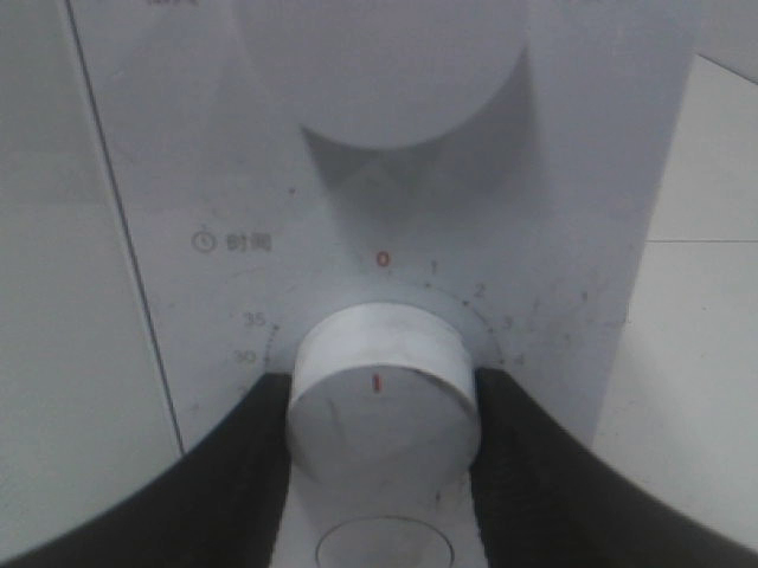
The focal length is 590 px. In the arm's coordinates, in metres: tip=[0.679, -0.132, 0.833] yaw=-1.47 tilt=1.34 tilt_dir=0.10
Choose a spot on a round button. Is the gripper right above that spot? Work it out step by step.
Round button: pixel (385, 550)
Where the gripper would land: (380, 416)
Error right in the image ≈ 0.003 m
Error up in the image ≈ 0.003 m
Image right, in the arm's axes = (cos(yaw), sin(yaw)) = (cos(-1.47), sin(-1.47)) = (0.101, -0.995)
Image up, in the arm's axes = (-sin(yaw), cos(yaw)) = (0.995, 0.101)
Move = error right * image right + error up * image up = 0.003 * (0.101, -0.995) + 0.003 * (0.995, 0.101) = (0.003, -0.003) m
Goal = tip + move = (0.679, -0.132) + (0.003, -0.003) = (0.682, -0.135) m
Length of the move = sqrt(0.003^2 + (-0.003)^2) = 0.004 m
Lined up (within 0.02 m)? 0.004 < 0.02, so yes
